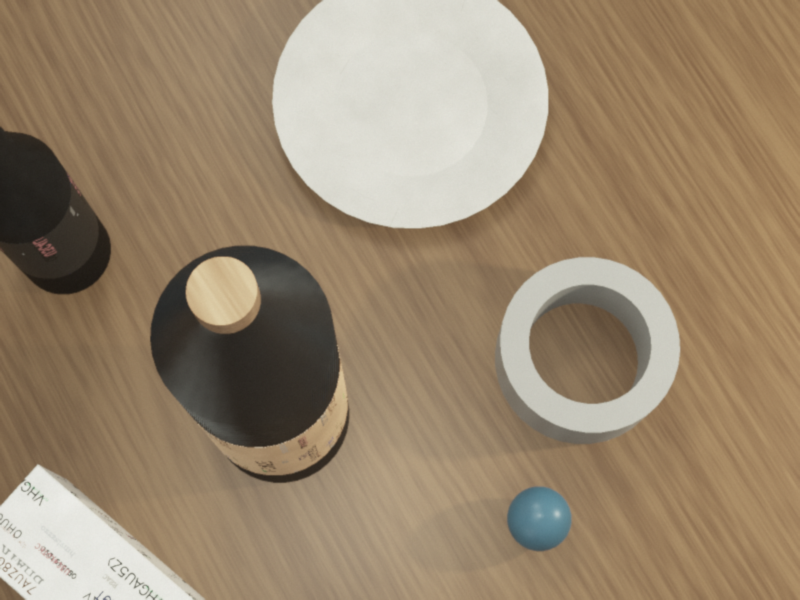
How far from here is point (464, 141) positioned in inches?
35.98

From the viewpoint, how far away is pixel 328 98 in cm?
92.0

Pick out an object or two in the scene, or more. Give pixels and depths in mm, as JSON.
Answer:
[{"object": "ball", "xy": [539, 518], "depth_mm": 815}]

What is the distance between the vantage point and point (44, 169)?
749mm

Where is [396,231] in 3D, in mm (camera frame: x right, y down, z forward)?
(-2, -46, 902)

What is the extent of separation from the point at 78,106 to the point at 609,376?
404 mm

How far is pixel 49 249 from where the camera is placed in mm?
801

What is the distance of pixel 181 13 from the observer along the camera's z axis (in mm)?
941

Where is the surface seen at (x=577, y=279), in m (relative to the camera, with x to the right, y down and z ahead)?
(0.111, -0.013, 0.844)

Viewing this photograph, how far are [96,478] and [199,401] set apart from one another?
26.1 centimetres

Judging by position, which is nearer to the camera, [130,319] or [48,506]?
[48,506]

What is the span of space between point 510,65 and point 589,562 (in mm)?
336

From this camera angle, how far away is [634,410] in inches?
32.41

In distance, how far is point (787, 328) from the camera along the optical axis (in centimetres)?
88.6

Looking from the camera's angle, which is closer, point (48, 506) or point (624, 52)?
point (48, 506)

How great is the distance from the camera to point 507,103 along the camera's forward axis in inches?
36.01

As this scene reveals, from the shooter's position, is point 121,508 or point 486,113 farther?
point 486,113

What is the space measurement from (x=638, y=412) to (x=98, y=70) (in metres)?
0.434
